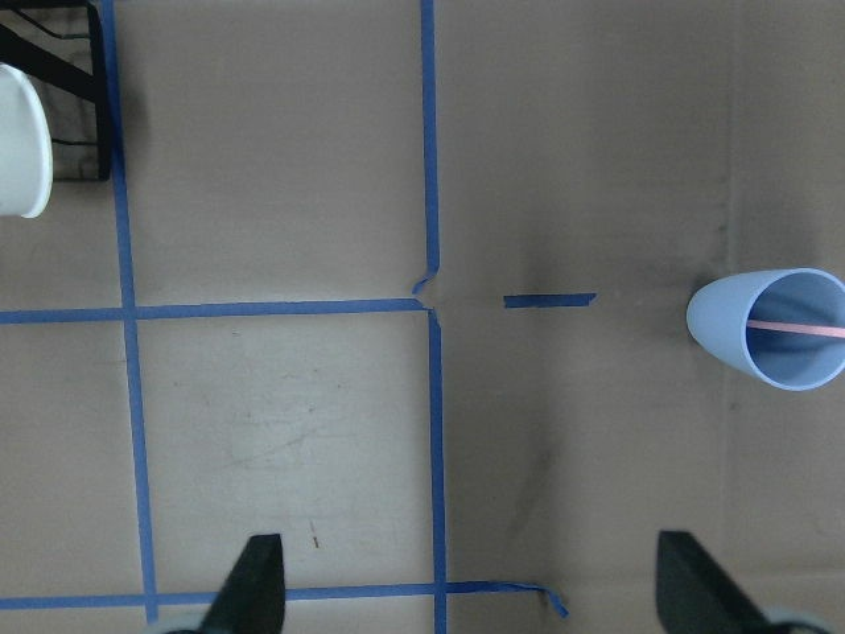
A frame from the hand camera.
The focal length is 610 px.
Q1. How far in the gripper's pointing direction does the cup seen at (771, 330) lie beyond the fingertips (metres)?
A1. 0.31 m.

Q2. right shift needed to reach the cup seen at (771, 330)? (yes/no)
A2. Yes.

